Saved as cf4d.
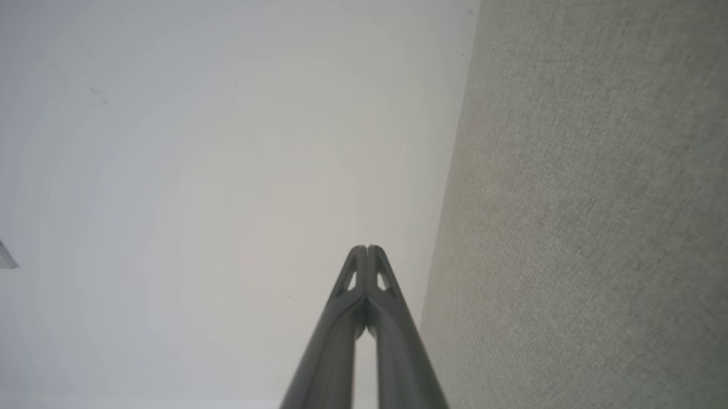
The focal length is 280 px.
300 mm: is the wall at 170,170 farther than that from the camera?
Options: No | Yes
Yes
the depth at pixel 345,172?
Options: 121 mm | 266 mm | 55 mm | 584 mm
584 mm
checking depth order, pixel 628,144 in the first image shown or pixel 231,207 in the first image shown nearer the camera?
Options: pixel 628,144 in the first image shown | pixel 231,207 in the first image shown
pixel 628,144 in the first image shown
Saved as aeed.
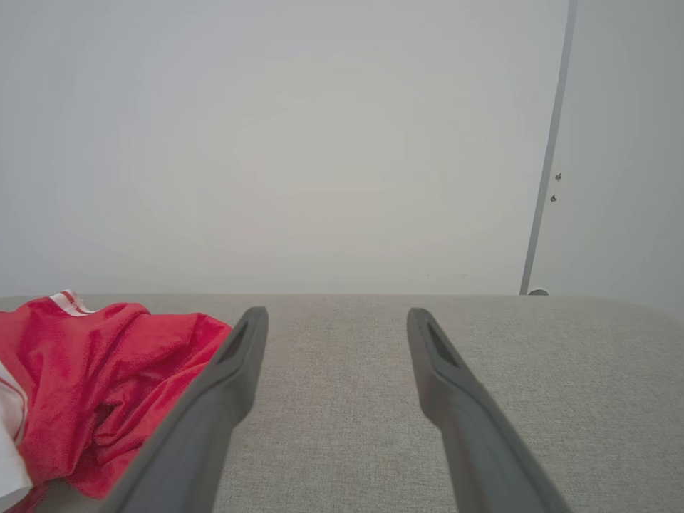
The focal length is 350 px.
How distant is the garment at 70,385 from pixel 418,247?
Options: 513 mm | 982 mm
513 mm
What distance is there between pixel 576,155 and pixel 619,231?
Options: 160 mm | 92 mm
160 mm
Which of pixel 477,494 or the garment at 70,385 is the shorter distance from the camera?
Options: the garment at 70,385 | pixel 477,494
pixel 477,494
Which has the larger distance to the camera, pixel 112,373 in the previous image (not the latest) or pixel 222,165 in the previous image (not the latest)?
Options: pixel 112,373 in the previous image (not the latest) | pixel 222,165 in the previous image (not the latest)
pixel 112,373 in the previous image (not the latest)
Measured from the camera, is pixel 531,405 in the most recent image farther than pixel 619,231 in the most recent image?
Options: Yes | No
No
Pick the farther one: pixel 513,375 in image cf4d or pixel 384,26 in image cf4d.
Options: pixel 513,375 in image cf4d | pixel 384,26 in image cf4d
pixel 384,26 in image cf4d
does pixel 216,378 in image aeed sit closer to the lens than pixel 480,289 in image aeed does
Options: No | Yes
Yes
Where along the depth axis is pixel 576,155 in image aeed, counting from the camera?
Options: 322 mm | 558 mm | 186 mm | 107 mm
558 mm
